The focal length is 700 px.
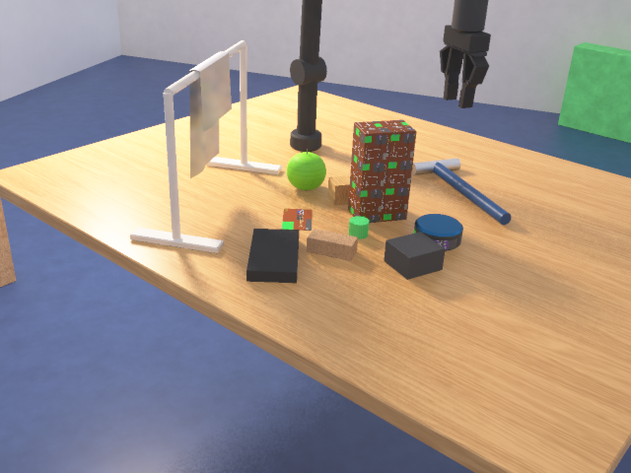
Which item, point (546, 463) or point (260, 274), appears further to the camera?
point (260, 274)

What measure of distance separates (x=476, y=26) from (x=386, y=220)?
0.377 meters

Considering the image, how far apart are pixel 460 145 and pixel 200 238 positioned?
0.769m

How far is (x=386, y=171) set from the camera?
126.8cm

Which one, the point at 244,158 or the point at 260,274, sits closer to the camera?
the point at 260,274

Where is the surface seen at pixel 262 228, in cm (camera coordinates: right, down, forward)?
(-9.5, -1.5, 127.4)

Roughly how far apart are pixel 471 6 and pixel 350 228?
42.0cm

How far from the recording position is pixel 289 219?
130.8cm

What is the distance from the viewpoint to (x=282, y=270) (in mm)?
1105

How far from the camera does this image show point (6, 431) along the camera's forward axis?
178.0cm

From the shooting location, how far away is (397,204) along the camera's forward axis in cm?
130.6

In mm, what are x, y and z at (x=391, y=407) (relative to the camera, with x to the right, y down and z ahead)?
(94, 211, 870)

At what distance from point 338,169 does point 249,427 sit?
73.8cm

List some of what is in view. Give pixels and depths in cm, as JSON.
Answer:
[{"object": "box", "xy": [331, 244], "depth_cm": 117.9}, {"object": "card", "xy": [297, 219], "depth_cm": 131.0}]

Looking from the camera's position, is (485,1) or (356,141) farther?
(356,141)

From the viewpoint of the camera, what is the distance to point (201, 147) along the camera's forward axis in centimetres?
128.4

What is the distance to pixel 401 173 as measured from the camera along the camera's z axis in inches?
50.31

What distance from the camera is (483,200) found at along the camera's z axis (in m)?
1.363
